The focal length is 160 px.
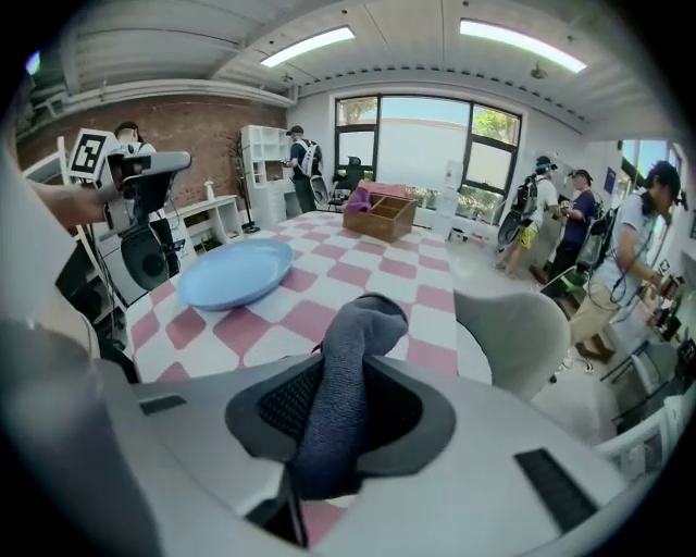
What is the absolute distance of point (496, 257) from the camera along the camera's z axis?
2293 mm

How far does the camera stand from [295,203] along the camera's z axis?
340.2 centimetres

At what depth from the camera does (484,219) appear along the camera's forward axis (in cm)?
260.0

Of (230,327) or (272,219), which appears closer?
(230,327)

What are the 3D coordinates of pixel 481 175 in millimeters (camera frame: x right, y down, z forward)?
(2536, -1846, 2257)

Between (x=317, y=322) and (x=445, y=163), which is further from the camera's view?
(x=445, y=163)

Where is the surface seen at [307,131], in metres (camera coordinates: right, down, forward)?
(-0.836, -3.170, 2.891)

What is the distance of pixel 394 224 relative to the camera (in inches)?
17.17

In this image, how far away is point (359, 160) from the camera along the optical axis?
266.8 centimetres

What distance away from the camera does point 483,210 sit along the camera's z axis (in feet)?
8.316

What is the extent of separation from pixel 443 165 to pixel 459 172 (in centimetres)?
60.7

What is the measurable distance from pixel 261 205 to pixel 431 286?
10.799 feet

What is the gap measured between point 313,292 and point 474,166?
3728mm

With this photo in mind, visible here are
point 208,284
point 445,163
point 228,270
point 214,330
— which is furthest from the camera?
point 445,163

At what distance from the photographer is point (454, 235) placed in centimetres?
260.3

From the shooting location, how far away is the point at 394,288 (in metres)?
0.301

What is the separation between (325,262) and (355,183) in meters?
2.795

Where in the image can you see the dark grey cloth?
(363,322)
